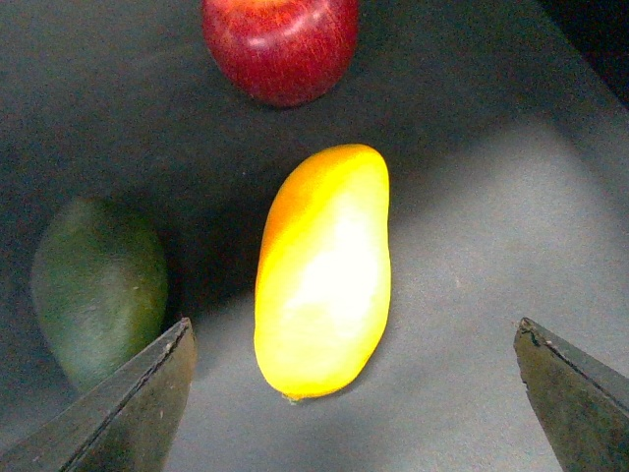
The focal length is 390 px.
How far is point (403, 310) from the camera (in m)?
0.197
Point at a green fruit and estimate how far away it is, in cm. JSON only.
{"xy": [98, 290], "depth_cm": 16.5}
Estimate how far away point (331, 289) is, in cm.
15.5
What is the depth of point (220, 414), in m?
0.193
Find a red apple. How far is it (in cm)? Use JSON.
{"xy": [281, 43], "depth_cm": 17.3}
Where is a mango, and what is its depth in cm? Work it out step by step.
Location: (323, 274)
Endpoints: (322, 150), (322, 395)
Size in the image = 395 - 150 = 245 px
True size ≈ 10.7 cm
Distance = focal length · true size / size in the image = 390 · 10.7 / 245 = 17.0 cm
